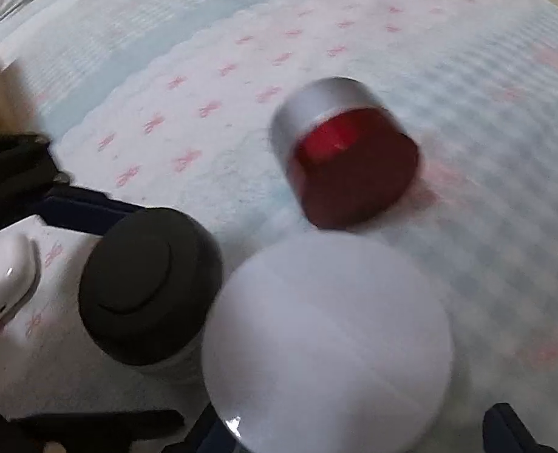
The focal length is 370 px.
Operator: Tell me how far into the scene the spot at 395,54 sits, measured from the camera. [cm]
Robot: ~23 cm
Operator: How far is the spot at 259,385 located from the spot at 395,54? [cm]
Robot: ~23 cm
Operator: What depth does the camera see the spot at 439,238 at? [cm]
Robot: ~15 cm
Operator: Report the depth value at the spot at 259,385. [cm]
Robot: ~9 cm
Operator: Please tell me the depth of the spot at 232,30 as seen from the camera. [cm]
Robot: ~27 cm
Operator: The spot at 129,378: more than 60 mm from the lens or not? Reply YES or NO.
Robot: YES
